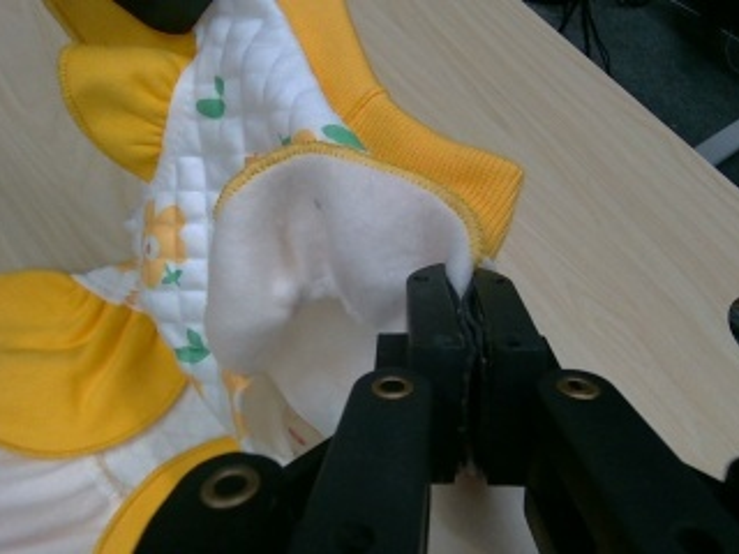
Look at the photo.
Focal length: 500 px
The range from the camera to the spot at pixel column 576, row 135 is 35.9 cm.
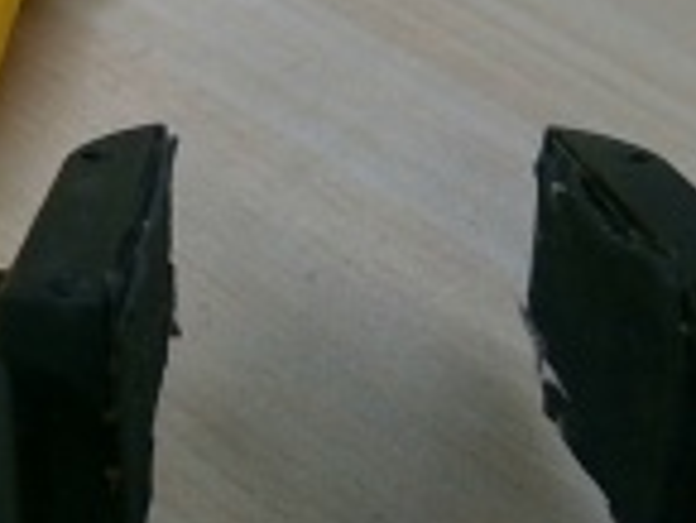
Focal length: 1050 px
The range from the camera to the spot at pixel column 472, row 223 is 13.4 cm.
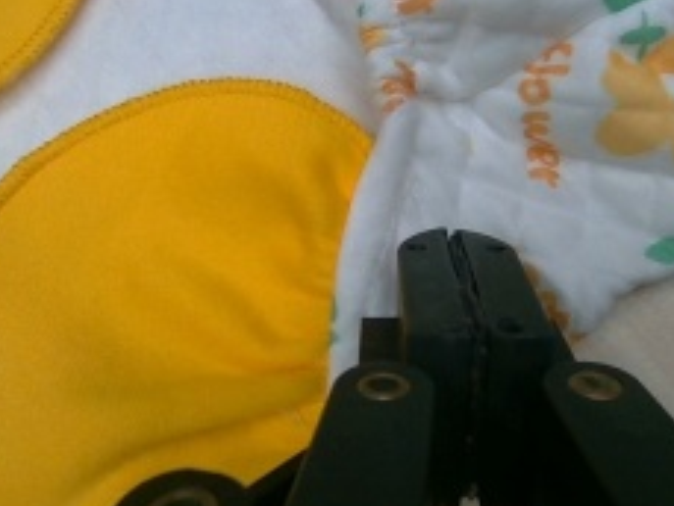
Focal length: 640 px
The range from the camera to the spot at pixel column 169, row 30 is 13.0 cm.
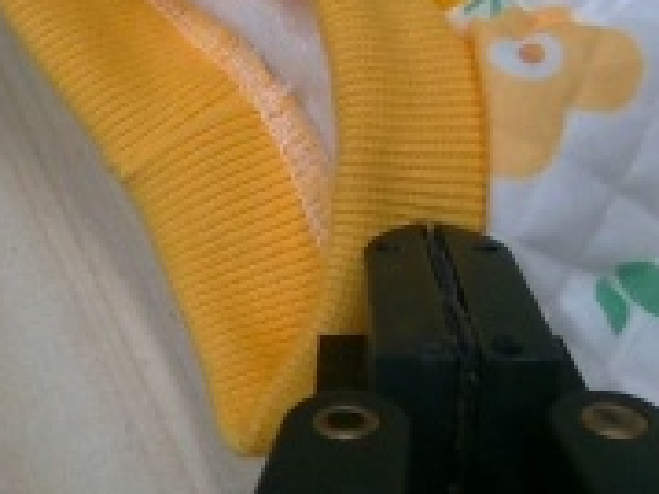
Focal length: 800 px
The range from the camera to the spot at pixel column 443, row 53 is 9.7 cm.
